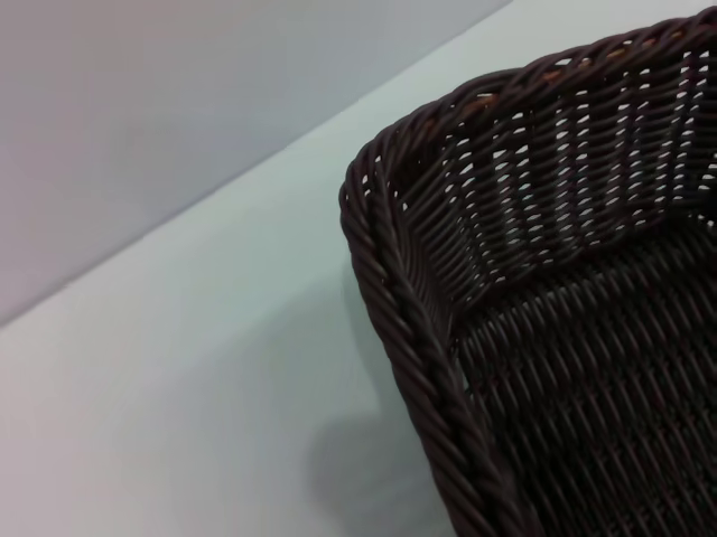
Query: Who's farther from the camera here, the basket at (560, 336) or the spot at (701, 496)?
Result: I think the basket at (560, 336).
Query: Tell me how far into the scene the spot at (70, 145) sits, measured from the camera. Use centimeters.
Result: Roughly 46.4 centimeters from the viewpoint.
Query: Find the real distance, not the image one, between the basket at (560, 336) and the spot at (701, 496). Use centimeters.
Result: It's about 11.8 centimeters.
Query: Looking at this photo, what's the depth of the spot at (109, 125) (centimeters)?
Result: 46.8 centimeters or so.
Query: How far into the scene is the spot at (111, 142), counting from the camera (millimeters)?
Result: Close to 478 millimeters.
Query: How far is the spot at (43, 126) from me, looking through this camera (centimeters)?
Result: About 44.2 centimeters.
